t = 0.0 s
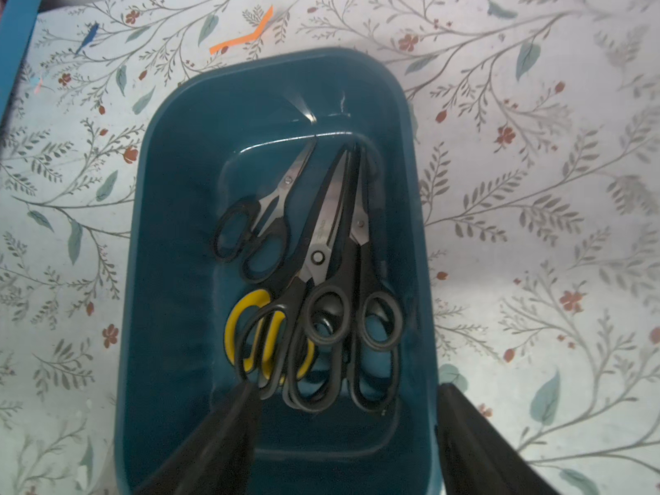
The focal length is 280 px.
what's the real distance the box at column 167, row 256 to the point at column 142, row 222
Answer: 1.0 inches
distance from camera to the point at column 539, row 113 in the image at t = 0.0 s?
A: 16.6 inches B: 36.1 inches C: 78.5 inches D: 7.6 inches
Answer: D: 7.6 inches
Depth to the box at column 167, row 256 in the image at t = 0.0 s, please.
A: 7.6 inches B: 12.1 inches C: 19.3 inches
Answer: A: 7.6 inches
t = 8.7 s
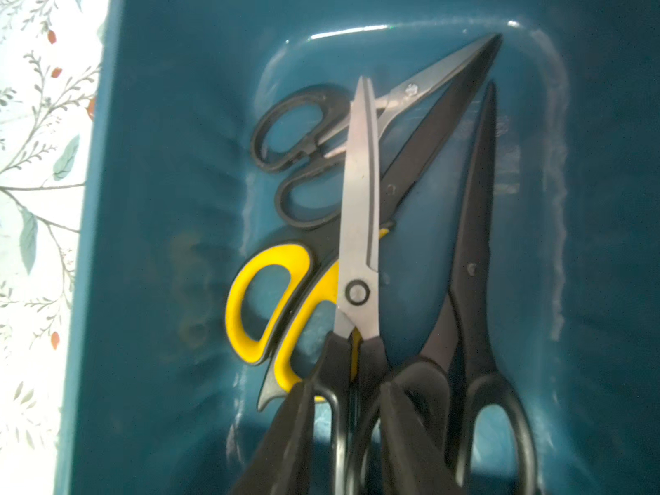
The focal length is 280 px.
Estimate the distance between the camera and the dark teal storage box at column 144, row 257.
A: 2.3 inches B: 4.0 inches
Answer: B: 4.0 inches
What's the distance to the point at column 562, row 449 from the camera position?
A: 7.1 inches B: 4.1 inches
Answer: B: 4.1 inches
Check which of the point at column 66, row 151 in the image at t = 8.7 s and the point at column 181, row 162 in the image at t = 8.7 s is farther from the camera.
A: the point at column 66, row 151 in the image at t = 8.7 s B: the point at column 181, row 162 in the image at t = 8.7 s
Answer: A: the point at column 66, row 151 in the image at t = 8.7 s
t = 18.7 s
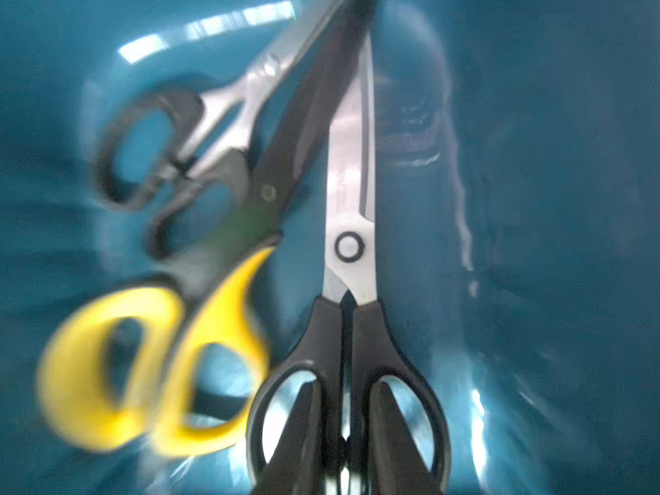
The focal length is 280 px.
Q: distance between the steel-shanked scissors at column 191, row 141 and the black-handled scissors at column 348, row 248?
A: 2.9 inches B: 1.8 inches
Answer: A: 2.9 inches
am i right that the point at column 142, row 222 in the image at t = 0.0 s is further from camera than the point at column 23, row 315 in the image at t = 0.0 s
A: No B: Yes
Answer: A: No
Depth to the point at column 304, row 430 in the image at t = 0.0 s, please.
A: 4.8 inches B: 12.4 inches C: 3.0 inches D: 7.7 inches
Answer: D: 7.7 inches
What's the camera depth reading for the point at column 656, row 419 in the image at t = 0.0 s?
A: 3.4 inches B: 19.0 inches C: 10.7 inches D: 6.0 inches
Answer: D: 6.0 inches
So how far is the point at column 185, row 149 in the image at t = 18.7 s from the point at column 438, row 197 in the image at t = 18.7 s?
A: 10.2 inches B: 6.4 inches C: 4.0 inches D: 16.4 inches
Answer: C: 4.0 inches
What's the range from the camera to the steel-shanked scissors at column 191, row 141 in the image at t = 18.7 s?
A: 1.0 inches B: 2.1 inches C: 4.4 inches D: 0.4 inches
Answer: C: 4.4 inches
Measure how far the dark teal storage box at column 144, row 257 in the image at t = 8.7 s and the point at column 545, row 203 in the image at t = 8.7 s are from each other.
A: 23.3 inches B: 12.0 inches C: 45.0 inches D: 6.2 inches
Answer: D: 6.2 inches
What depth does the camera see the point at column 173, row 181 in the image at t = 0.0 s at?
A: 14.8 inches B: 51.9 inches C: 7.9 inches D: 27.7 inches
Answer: C: 7.9 inches
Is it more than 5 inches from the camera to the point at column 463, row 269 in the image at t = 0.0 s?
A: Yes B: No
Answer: A: Yes
